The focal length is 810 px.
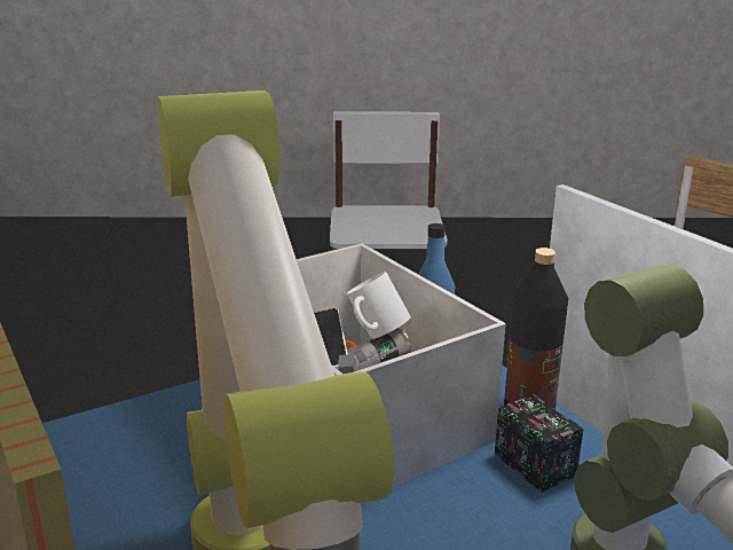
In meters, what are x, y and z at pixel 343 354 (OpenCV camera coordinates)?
(-0.038, 0.130, 1.331)

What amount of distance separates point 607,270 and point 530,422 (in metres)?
0.637

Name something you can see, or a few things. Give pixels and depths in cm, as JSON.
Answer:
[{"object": "box", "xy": [538, 442], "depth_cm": 121.4}, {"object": "mug", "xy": [378, 306], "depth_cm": 135.1}, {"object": "bottle", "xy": [536, 332], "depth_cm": 130.6}]

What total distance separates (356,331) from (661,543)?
72.2 centimetres

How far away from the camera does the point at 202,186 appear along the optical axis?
0.817 metres

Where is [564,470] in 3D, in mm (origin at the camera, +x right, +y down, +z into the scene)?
(302, 299, 1245)

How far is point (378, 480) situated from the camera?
64.1 cm

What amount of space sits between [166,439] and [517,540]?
0.591m

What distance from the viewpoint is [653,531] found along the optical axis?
43.66 inches

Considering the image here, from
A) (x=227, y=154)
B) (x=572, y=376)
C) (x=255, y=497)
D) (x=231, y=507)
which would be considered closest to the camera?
(x=255, y=497)

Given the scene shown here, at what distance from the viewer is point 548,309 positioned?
128.8 cm

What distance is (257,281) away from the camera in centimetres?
72.6

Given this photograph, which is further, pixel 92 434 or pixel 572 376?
pixel 572 376

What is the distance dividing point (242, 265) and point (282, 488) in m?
0.218

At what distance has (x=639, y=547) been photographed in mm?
1066

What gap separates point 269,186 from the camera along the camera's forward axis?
83.5 cm

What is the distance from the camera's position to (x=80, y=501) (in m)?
1.209
